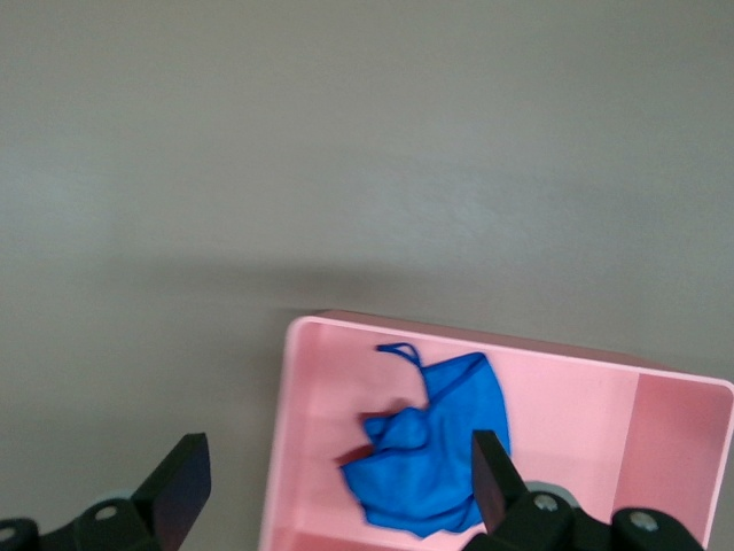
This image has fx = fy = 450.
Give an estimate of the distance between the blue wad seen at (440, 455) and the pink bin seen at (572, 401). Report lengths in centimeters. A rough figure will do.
14 cm

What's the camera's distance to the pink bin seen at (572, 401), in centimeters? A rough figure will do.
42 cm

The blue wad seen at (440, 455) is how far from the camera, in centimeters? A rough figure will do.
39 cm

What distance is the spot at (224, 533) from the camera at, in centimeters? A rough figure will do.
44 cm

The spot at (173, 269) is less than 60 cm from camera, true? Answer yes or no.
Yes

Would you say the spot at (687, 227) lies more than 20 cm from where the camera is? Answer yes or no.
Yes

